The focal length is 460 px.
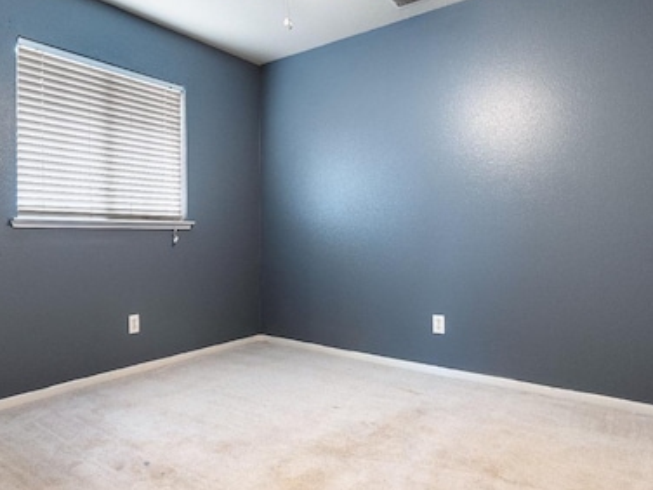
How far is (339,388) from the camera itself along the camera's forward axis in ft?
9.52

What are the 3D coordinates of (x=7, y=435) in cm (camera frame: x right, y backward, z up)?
(-150, -202, -89)

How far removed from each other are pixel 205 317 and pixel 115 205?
1.15m

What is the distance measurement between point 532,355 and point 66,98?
3230 millimetres

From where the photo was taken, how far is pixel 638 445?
87.8 inches

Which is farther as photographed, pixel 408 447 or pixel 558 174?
pixel 558 174

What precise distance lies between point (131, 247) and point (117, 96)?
1028 mm

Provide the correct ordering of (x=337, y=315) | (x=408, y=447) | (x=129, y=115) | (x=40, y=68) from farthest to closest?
1. (x=337, y=315)
2. (x=129, y=115)
3. (x=40, y=68)
4. (x=408, y=447)

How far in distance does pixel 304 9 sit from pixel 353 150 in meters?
1.06

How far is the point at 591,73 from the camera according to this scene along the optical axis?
2.78 metres

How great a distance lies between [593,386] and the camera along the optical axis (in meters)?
2.78

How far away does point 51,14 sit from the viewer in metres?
2.56

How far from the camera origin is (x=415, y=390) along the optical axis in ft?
9.56

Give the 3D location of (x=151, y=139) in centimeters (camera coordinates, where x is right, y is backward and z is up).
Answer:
(-127, -320, 76)

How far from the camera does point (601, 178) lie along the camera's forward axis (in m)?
2.76

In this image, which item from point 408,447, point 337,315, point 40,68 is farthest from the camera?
point 337,315

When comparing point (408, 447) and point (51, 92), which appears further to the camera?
point (51, 92)

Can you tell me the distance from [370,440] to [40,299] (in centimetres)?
199

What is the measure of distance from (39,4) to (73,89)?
0.49m

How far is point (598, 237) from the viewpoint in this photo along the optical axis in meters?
2.77

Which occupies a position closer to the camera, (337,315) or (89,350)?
(89,350)

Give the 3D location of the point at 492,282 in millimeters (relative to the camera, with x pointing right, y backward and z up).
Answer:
(1023, -3087, -235)

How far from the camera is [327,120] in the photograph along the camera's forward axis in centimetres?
374
